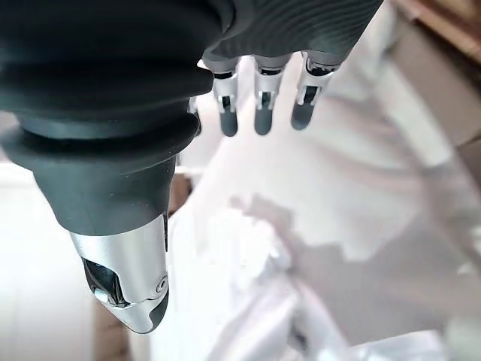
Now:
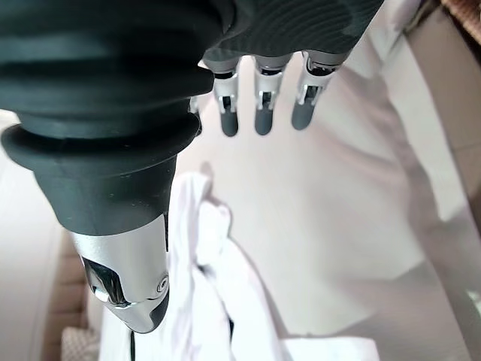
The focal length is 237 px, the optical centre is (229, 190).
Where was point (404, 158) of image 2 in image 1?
[411, 164]
